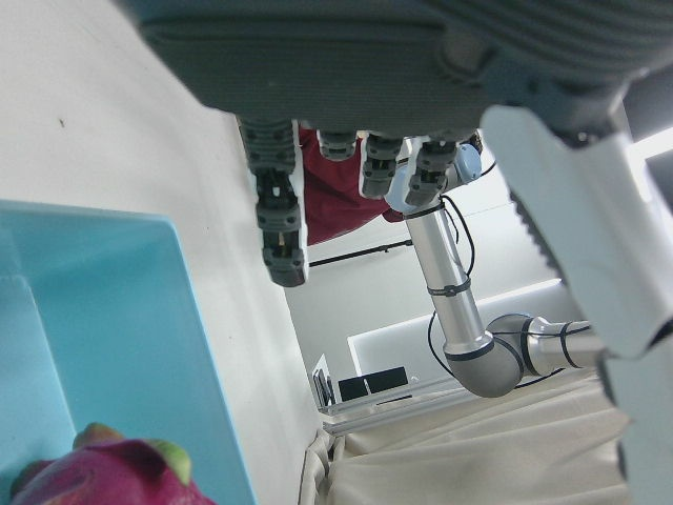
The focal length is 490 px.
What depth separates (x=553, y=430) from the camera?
1005 mm

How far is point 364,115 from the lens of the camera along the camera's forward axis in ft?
0.319

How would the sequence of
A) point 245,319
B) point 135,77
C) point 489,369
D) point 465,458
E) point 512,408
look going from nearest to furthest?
point 135,77 → point 245,319 → point 489,369 → point 465,458 → point 512,408

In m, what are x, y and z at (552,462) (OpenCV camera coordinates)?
(0.411, 0.407, 0.931)

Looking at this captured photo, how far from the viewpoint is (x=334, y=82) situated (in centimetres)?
8.9

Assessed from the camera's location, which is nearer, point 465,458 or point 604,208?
point 604,208

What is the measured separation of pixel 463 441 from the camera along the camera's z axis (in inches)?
40.12

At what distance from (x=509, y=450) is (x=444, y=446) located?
0.424 feet

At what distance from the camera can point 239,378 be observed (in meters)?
0.707

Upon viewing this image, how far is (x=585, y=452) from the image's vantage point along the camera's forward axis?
934mm

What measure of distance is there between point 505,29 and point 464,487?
100.1 centimetres

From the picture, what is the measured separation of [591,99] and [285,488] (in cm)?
82.8

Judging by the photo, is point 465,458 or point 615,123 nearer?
point 615,123

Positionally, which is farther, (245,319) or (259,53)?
(245,319)

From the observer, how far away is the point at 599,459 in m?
0.903

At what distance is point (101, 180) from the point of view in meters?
0.463

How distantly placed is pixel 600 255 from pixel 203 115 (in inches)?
39.41

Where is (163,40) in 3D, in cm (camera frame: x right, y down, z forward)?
(-3.0, -3.6, 8.3)

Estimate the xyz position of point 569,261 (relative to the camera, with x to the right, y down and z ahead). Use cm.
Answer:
(3.8, 0.2, 8.1)

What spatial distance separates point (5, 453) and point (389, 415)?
105.0cm

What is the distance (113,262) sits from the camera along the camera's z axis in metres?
0.318

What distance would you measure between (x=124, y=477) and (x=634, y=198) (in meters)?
0.218

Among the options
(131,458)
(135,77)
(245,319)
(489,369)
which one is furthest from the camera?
(489,369)
